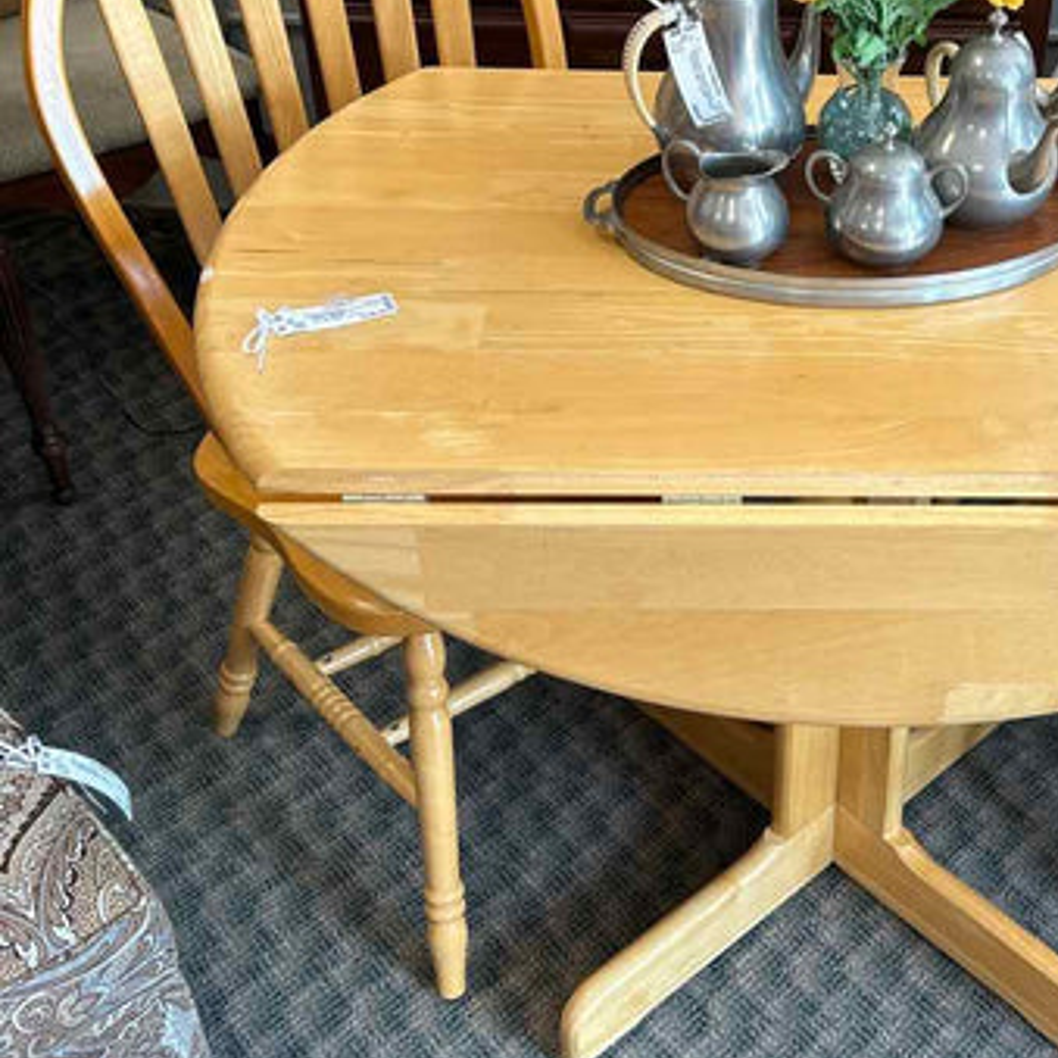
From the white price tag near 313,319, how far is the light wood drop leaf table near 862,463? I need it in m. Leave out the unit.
0.47
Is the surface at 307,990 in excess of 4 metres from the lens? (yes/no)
no
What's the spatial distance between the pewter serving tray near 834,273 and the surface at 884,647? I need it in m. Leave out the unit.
0.33
